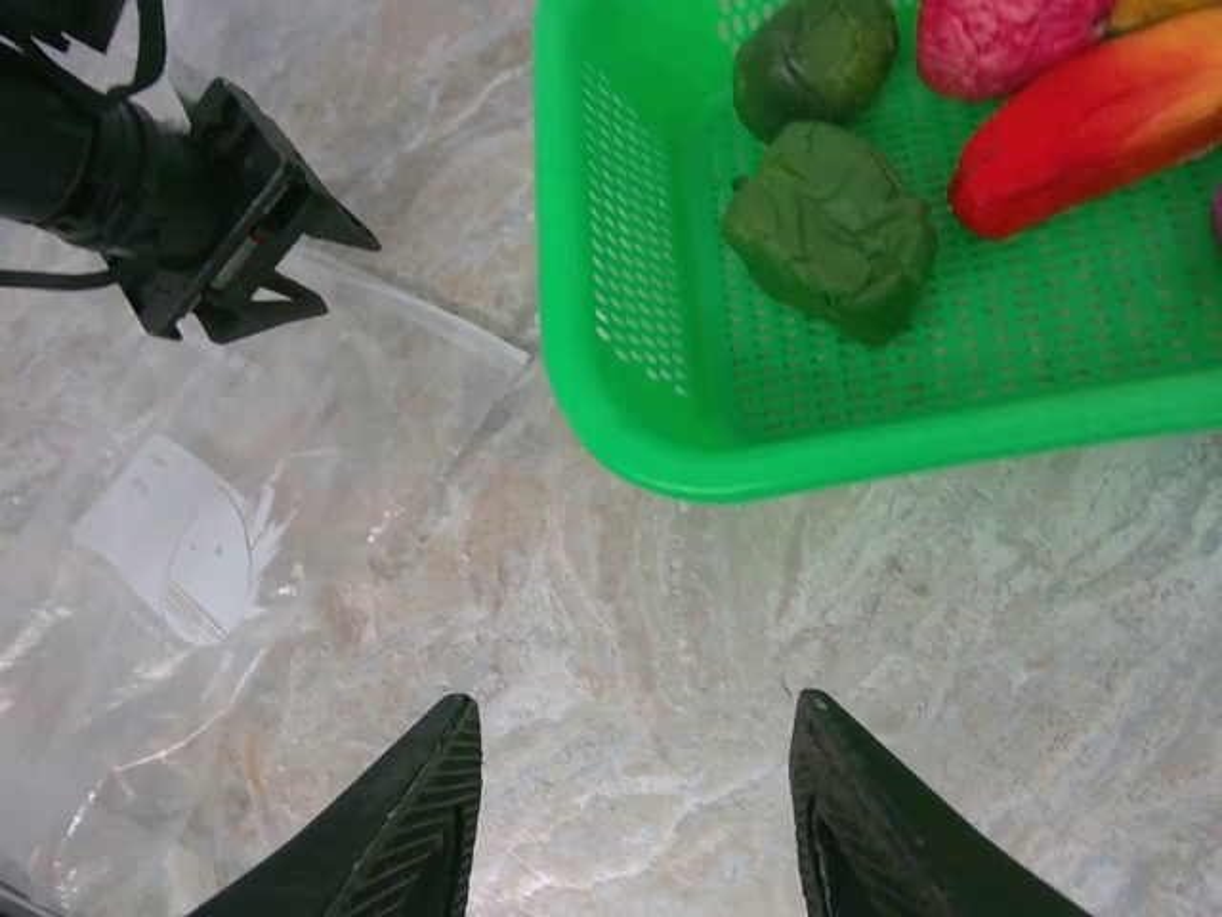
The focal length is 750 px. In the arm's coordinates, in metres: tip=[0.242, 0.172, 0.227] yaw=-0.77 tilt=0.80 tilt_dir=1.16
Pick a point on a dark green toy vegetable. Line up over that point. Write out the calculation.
Dark green toy vegetable: at (829, 230)
Spot straight below the gripper: (824, 693)
Error right in the picture ≈ 0.022 m
Error up in the picture ≈ 0.167 m
Picture right, in the arm's axes = (cos(yaw), sin(yaw)) = (cos(-0.77), sin(-0.77)) = (0.718, -0.696)
Picture up, in the arm's axes = (-sin(yaw), cos(yaw)) = (0.696, 0.718)
Move = error right · picture right + error up · picture up = 0.022 · (0.718, -0.696) + 0.167 · (0.696, 0.718) = (0.132, 0.105) m
New position = tip + move = (0.242, 0.172) + (0.132, 0.105) = (0.374, 0.277) m
Length of the move = √(0.132² + 0.105²) = 0.169 m
Lined up before the move (within 0.02 m)? 0.169 ≥ 0.02, so no
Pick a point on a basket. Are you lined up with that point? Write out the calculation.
Basket: at (1072, 333)
Spot straight below the gripper: (824, 693)
Error right in the picture ≈ 0.106 m
Error up in the picture ≈ 0.135 m
Picture right, in the arm's axes = (cos(yaw), sin(yaw)) = (cos(-0.77), sin(-0.77)) = (0.718, -0.696)
Picture up, in the arm's axes = (-sin(yaw), cos(yaw)) = (0.696, 0.718)
Move = error right · picture right + error up · picture up = 0.106 · (0.718, -0.696) + 0.135 · (0.696, 0.718) = (0.170, 0.023) m
New position = tip + move = (0.242, 0.172) + (0.170, 0.023) = (0.412, 0.195) m
Length of the move = √(0.170² + 0.023²) = 0.172 m
Lined up (within 0.02 m)? 0.172 ≥ 0.02, so no
